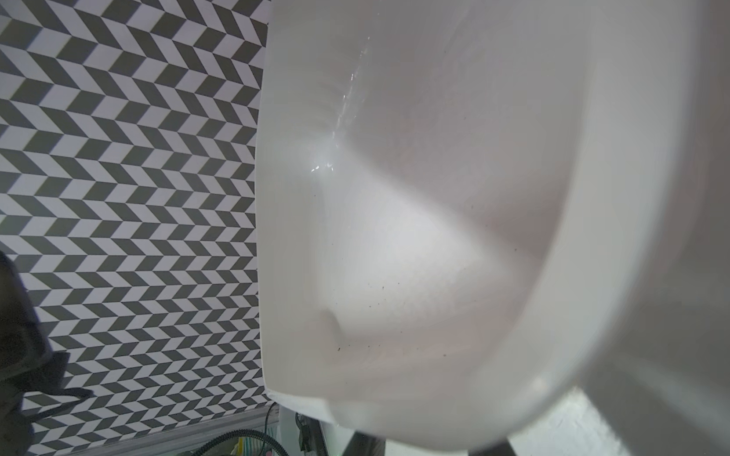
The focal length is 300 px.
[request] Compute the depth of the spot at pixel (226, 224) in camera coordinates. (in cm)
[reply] Somewhere near 53.3 cm.
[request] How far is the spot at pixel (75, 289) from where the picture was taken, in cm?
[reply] It's roughly 48.3 cm from the lens.
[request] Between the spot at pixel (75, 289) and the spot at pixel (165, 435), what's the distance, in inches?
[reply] approx 13.6 in
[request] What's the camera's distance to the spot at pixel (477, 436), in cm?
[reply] Approximately 6.7 cm.
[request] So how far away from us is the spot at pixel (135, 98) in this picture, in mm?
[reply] Roughly 427 mm.
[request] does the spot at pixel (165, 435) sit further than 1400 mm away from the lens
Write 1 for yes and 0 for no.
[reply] 0
